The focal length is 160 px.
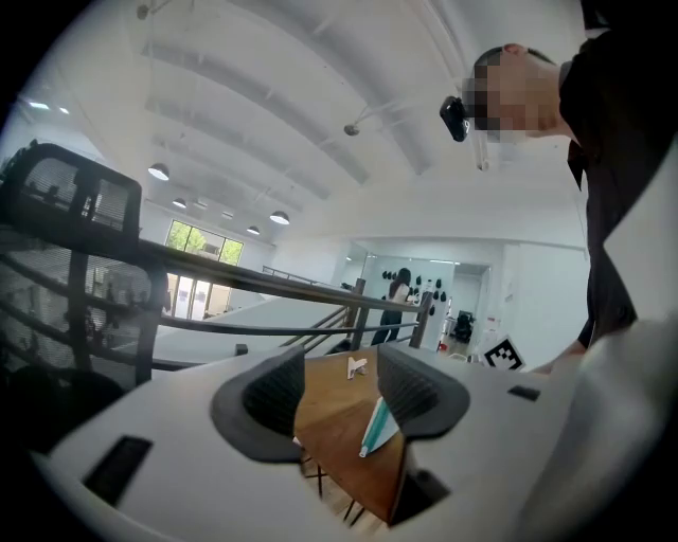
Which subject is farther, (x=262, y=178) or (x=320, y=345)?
(x=262, y=178)

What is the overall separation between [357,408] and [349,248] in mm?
4045

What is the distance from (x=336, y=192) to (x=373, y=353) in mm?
4702

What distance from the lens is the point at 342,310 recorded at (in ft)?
10.017

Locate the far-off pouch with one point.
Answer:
(378, 425)

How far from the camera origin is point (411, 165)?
8.314 ft

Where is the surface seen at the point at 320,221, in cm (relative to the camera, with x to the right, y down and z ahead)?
(-58.9, -138.4, 473.5)

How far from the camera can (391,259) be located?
4902 millimetres

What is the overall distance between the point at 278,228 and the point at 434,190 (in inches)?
235.57

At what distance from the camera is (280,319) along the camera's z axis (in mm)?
2213

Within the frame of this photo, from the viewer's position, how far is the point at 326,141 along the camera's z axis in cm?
225.8

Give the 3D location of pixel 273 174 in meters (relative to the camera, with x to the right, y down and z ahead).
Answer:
(-1.846, -2.606, 3.894)

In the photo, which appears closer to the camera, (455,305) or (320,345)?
(320,345)

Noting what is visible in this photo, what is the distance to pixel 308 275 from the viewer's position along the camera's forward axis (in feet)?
15.542

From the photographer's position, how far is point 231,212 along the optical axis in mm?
5147

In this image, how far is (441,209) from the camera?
2315 millimetres

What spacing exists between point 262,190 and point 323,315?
172.91 inches

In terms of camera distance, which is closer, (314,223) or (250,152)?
(250,152)
